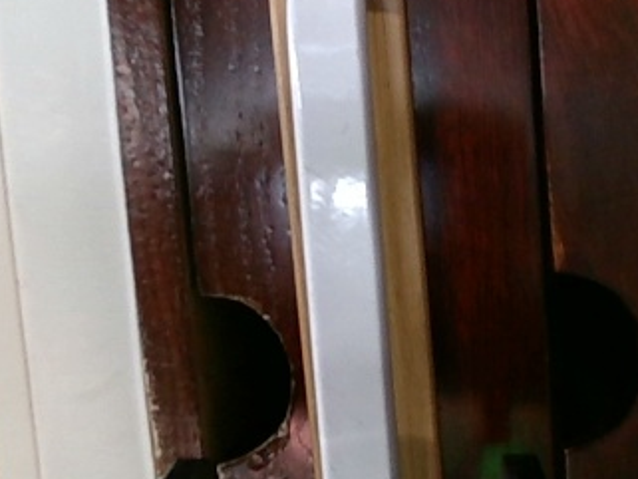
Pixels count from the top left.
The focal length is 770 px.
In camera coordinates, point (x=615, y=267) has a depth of 0.165 m.
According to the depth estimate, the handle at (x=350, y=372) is 0.146 m from the camera.
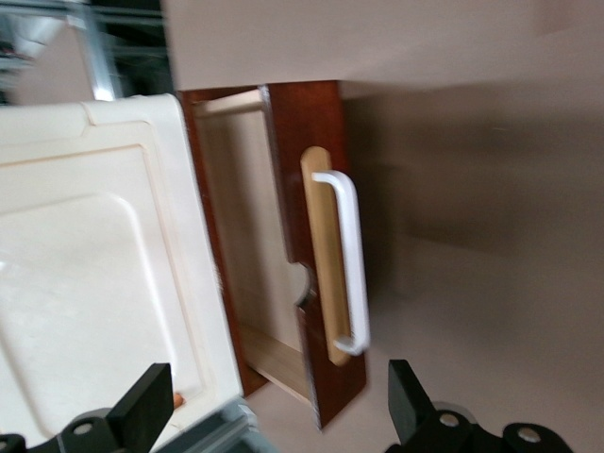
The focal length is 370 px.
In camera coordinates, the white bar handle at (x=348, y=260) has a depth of 0.309 m.
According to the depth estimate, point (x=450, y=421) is 0.102 m from the camera.
